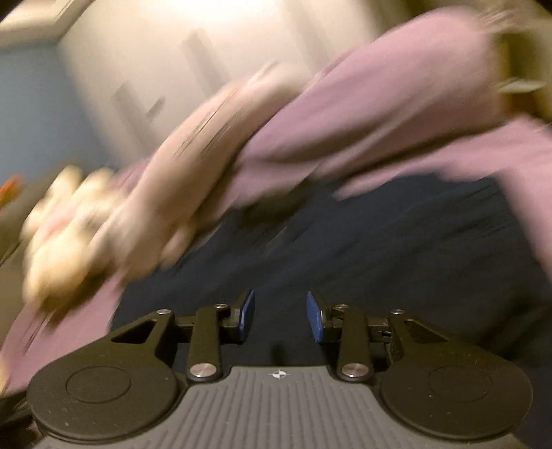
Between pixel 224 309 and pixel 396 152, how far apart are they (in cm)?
39.7

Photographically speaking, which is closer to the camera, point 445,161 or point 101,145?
point 445,161

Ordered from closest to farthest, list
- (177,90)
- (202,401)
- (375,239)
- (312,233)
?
(202,401)
(375,239)
(312,233)
(177,90)

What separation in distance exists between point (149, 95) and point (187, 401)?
2362 mm

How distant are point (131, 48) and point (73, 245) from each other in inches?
77.83

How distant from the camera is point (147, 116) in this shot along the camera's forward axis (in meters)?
1.87

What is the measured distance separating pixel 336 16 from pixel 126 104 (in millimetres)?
1880

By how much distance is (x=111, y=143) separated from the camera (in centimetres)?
202.5

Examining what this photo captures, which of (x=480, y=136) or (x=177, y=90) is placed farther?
(x=177, y=90)

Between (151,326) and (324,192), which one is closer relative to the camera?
(151,326)

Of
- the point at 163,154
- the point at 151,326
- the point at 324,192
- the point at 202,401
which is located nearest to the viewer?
the point at 202,401

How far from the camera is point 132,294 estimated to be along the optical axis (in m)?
0.35

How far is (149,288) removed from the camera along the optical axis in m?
0.35

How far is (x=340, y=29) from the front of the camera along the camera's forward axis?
1.39 m

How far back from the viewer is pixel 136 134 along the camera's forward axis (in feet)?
6.47

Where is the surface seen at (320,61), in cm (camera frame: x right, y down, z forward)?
(30.8, -125.3, 156.2)

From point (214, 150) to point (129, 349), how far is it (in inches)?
18.03

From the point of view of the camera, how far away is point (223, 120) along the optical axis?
1.515 feet

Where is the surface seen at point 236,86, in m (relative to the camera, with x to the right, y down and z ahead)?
(-0.092, -0.317, 0.491)

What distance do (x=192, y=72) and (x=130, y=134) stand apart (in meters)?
0.83

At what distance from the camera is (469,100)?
29.8cm

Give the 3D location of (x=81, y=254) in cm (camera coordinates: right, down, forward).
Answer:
(-55.7, 6.0, 57.1)

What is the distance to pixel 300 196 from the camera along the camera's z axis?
400mm
